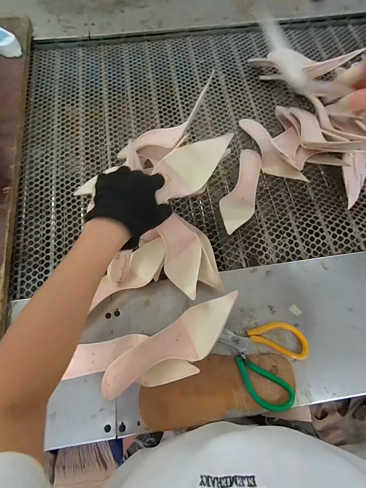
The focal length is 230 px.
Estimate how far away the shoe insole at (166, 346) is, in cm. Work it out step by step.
Edge pixels: (101, 393), (234, 301)
Actual size ≈ 24.3 cm
Size in the image = sqrt((234 - 101)^2 + (393 - 301)^2) = 162 px
Distance from the camera = focal length * actual size / size in the image = 230 * 24.3 / 162 = 34.5 cm
